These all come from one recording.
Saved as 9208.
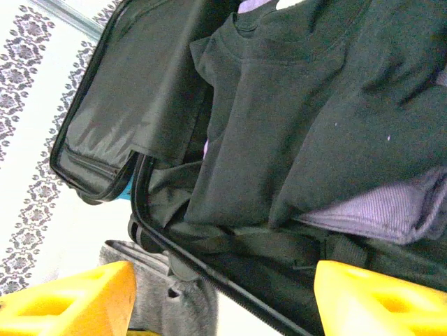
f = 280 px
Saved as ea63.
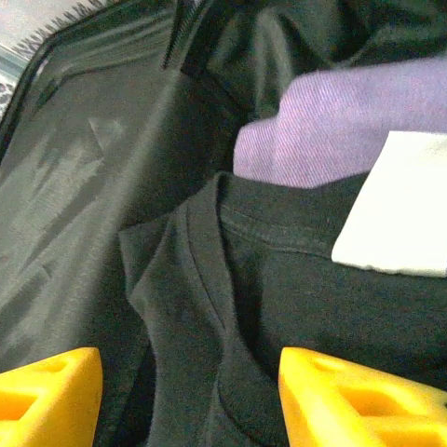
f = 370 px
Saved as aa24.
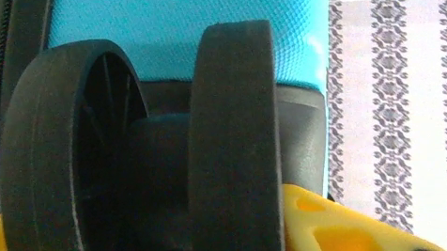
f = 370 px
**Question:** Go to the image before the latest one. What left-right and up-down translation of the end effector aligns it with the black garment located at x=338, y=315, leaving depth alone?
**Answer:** Correction is 44 mm right and 2 mm up.

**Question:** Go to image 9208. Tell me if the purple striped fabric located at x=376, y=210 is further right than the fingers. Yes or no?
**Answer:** Yes

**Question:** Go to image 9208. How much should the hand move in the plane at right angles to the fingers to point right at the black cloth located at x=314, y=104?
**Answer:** Shift it 70 mm right and 26 mm up.

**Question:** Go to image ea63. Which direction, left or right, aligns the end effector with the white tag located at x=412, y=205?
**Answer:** Right, judging by the image.

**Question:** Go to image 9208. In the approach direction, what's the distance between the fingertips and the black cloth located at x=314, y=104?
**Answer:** 145 mm.

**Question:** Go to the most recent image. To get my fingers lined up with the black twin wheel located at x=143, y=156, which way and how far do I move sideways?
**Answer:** Best guess: 8 mm left.

